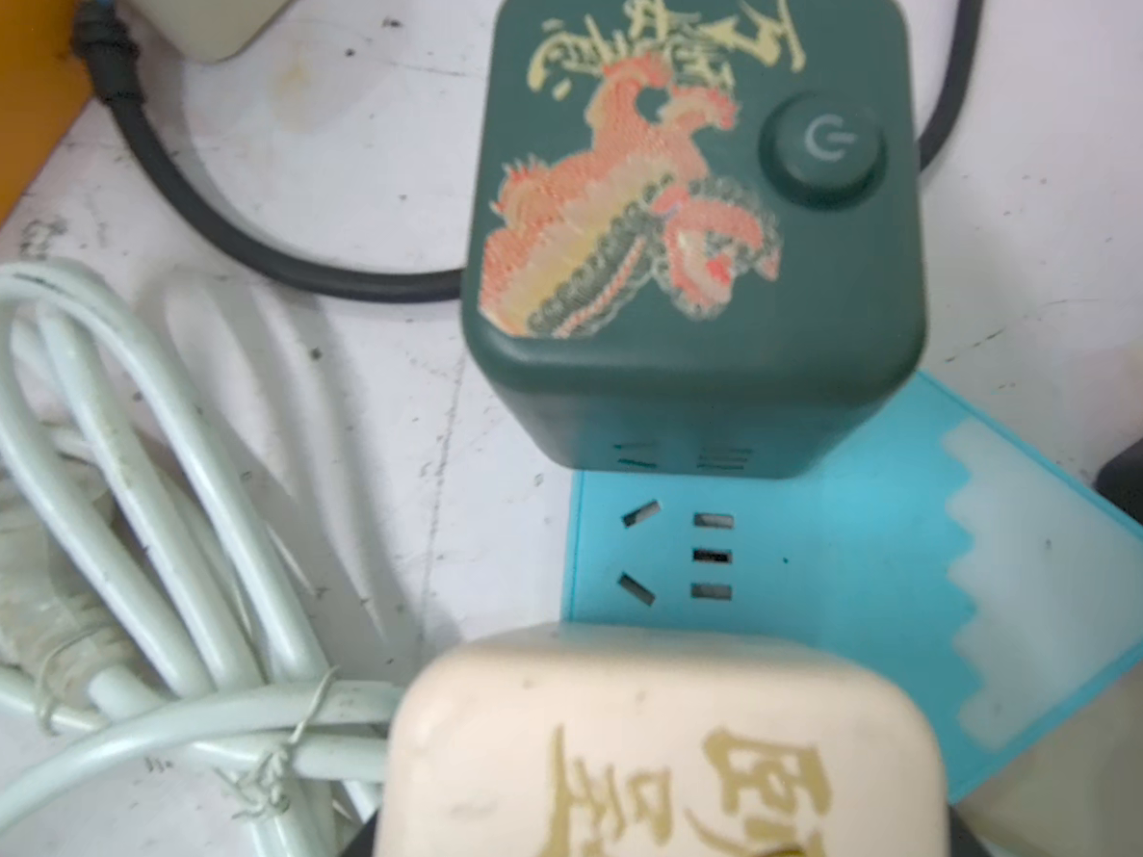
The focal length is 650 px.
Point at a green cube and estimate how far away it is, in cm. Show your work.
Location: (693, 310)
Edge pixels: (472, 219), (919, 228)
Apparent size = sqrt((919 - 472)^2 + (228 - 219)^2) = 447 px
Real size: about 5.4 cm
Distance from the camera = focal length * real size / apparent size = 650 * 5.4 / 447 = 7.9 cm
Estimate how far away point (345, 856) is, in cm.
6.7
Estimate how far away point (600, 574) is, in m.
0.12
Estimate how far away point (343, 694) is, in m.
0.12
